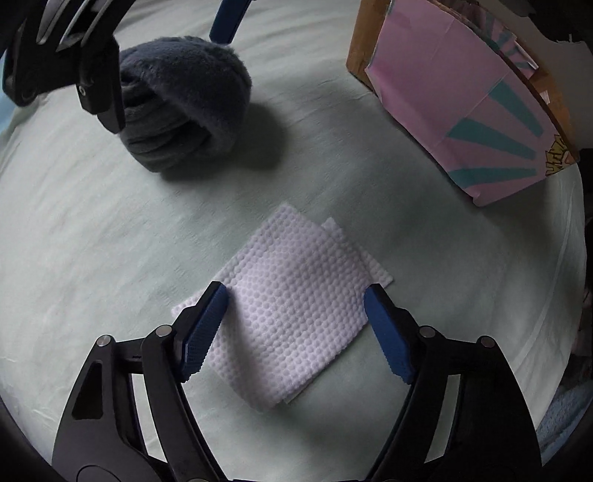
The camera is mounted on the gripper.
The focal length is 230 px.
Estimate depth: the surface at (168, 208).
12.8 cm

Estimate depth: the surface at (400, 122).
15.0 cm

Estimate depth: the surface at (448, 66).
8.9 cm

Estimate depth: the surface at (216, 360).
10.6 cm

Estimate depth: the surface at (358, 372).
10.8 cm

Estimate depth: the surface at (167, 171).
13.4 cm

